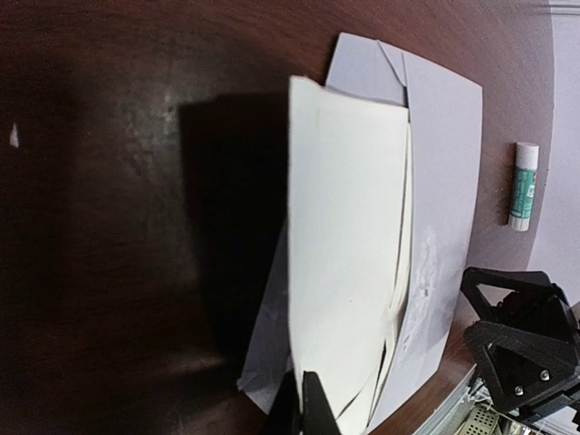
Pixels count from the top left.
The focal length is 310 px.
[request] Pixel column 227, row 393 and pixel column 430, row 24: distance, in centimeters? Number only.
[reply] 17.0
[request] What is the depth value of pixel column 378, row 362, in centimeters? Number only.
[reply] 14.6
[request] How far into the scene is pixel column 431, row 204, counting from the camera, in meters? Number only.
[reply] 0.139
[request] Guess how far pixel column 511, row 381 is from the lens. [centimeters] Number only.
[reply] 15.0
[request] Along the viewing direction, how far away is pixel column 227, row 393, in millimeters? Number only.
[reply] 90
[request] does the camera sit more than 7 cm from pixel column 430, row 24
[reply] yes
